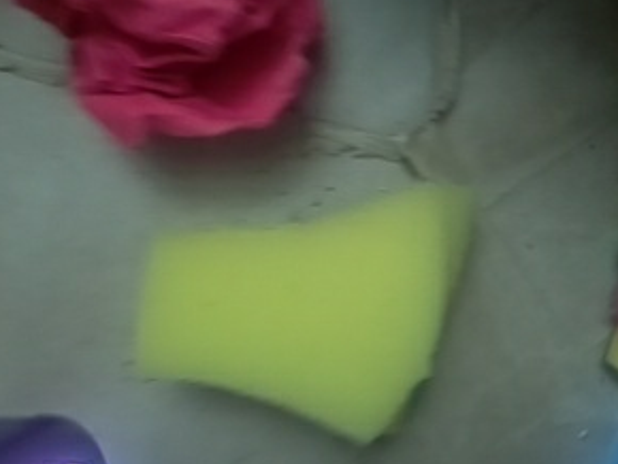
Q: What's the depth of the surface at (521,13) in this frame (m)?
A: 0.147m.
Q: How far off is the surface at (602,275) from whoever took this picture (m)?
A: 0.148m.
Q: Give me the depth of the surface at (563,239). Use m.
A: 0.149m.
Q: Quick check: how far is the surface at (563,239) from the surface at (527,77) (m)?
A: 0.036m.
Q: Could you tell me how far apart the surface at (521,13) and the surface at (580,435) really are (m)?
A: 0.091m.
